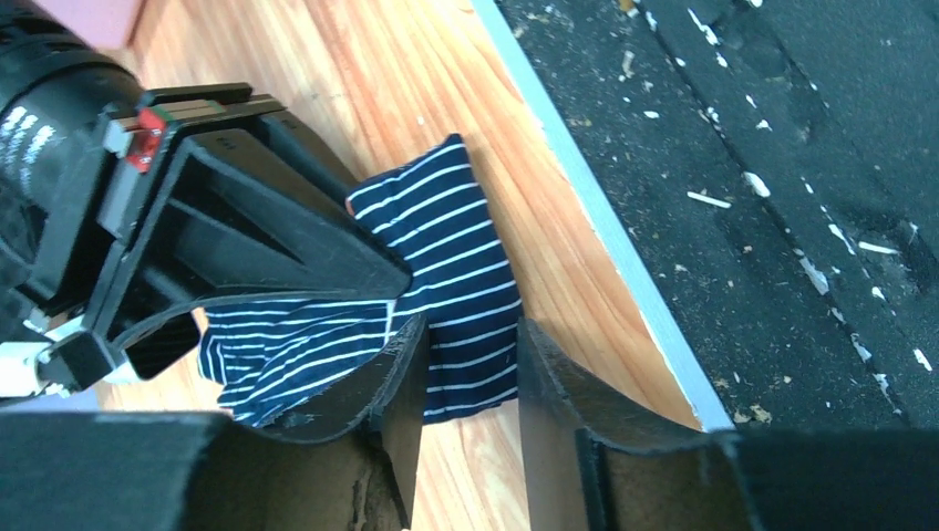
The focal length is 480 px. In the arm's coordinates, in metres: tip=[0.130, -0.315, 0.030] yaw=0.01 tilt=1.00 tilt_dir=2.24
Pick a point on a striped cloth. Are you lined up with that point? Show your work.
Striped cloth: at (281, 347)
Spot straight below the gripper: (477, 325)
Gap right in the image ≈ -0.119 m
Gap up in the image ≈ -0.035 m
Image right, in the arm's axes = (cos(yaw), sin(yaw)) = (cos(0.01), sin(0.01)) = (1.000, 0.010)
Image up, in the arm's axes = (-sin(yaw), cos(yaw)) = (-0.010, 1.000)
Move = gap right × image right + gap up × image up = -0.119 × (1.000, 0.010) + (-0.035) × (-0.010, 1.000) = (-0.119, -0.036) m
Target = tip + move = (0.130, -0.315) + (-0.119, -0.036) = (0.011, -0.351) m
Length of the move = √((-0.119)² + (-0.036)²) = 0.124 m
Lined up (within 0.02 m)? 0.124 ≥ 0.02, so no
